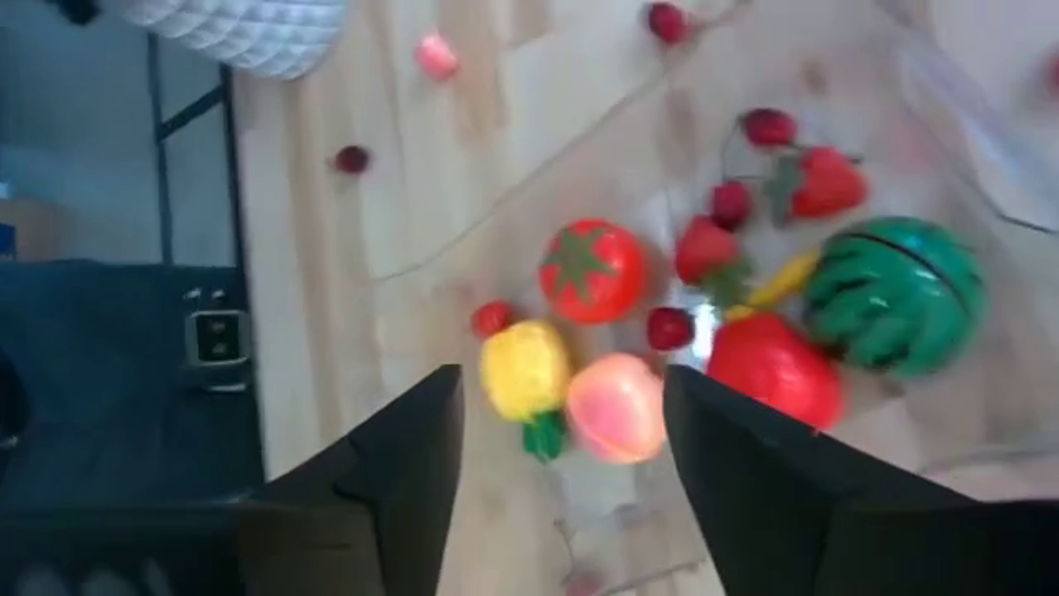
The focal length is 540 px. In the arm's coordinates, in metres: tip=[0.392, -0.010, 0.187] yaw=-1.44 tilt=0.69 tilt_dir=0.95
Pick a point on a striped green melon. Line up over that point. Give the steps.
Striped green melon: at (894, 295)
Going straight down, the gripper lands at: (721, 365)
Gap right in the image ≈ 0.062 m
Gap up in the image ≈ 0.027 m
Image right, in the arm's axes = (cos(yaw), sin(yaw)) = (cos(-1.44), sin(-1.44)) = (0.130, -0.991)
Image up, in the arm's axes = (-sin(yaw), cos(yaw)) = (0.991, 0.130)
Move = gap right × image right + gap up × image up = 0.062 × (0.130, -0.991) + 0.027 × (0.991, 0.130) = (0.035, -0.058) m
Goal = tip + move = (0.392, -0.010) + (0.035, -0.058) = (0.427, -0.068) m
Distance to move = √(0.035² + (-0.058)²) = 0.068 m
Lined up already (within 0.02 m)? 0.068 ≥ 0.02, so no
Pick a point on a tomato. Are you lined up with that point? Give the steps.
Tomato: at (594, 269)
Going straight down, the gripper lands at: (721, 365)
Gap right in the image ≈ -0.056 m
Gap up in the image ≈ 0.045 m
Image right, in the arm's axes = (cos(yaw), sin(yaw)) = (cos(-1.44), sin(-1.44)) = (0.130, -0.991)
Image up, in the arm's axes = (-sin(yaw), cos(yaw)) = (0.991, 0.130)
Move = gap right × image right + gap up × image up = -0.056 × (0.130, -0.991) + 0.045 × (0.991, 0.130) = (0.037, 0.061) m
Goal = tip + move = (0.392, -0.010) + (0.037, 0.061) = (0.429, 0.051) m
Distance to move = √(0.037² + 0.061²) = 0.071 m
Lined up (within 0.02 m)? 0.071 ≥ 0.02, so no
